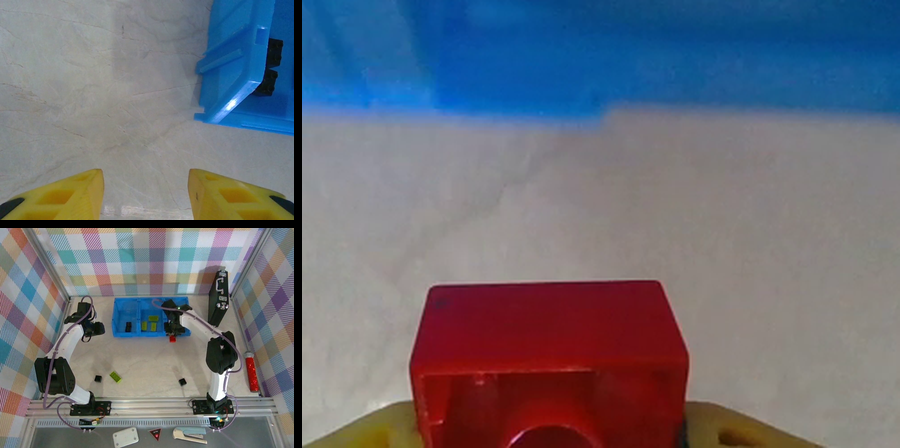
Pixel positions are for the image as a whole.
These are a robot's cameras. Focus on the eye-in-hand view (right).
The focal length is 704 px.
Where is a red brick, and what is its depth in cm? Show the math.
Position in the image: (551, 375)
Opposite edges: (426, 445), (677, 445)
Apparent size = 677 − 426 = 251 px
True size ≈ 2.9 cm
Depth = focal length × true size ÷ apparent size = 704 × 2.9 ÷ 251 = 8.1 cm
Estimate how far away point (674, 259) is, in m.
0.19
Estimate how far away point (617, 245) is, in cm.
19.3
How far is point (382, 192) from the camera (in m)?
0.19
